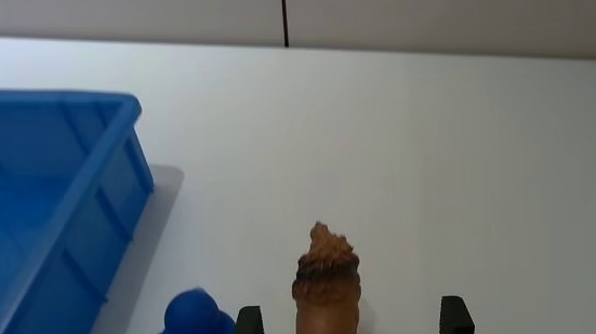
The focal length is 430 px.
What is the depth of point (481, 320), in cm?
25.8
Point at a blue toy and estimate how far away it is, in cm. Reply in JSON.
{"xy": [200, 330], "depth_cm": 20.6}
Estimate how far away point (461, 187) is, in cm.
33.8
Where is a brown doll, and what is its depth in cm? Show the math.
Location: (327, 281)
Endpoints: (296, 315), (358, 315)
Apparent span = 358 − 296 = 62 px
Physical span ≈ 3.0 cm
Distance from the camera = focal length × physical span / apparent span = 430 × 3.0 / 62 = 20.8 cm
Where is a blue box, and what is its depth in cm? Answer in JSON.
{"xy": [43, 244], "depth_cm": 20.2}
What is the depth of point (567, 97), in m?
0.431
